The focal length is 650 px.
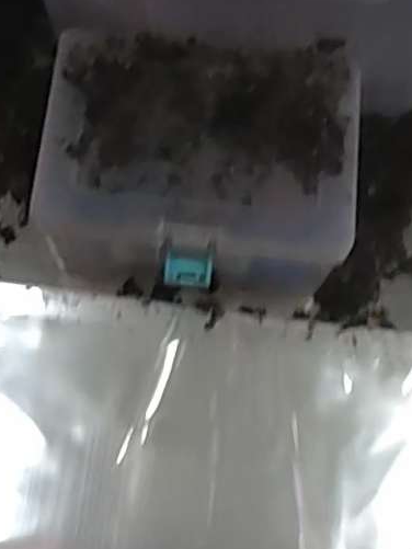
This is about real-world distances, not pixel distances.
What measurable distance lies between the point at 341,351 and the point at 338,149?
119mm

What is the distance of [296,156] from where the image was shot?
0.381m

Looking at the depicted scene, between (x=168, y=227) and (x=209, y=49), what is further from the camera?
(x=209, y=49)

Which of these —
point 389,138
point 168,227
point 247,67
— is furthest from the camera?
point 389,138

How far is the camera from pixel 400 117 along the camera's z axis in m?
0.481

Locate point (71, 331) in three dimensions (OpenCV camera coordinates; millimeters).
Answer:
(-84, 37, 407)

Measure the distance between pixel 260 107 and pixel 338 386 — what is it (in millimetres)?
171

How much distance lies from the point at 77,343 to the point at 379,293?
19.7 centimetres

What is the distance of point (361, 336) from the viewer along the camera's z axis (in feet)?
1.353

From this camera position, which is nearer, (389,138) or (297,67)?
(297,67)

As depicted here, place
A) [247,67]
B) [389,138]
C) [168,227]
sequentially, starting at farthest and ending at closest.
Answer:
[389,138] → [247,67] → [168,227]

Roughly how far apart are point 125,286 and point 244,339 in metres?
0.084

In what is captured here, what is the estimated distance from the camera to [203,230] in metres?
0.369

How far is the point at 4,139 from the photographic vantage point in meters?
0.456

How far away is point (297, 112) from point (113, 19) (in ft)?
0.383

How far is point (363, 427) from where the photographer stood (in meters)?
0.401

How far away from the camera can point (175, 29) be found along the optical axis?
0.403m

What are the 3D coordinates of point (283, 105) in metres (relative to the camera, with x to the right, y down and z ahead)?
(0.043, -0.092, 0.394)

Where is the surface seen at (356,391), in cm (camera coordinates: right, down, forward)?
(9.3, 7.4, 40.4)

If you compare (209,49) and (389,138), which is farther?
(389,138)

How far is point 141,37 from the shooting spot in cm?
40.4

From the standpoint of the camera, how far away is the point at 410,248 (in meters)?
0.443

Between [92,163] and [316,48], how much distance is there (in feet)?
0.485
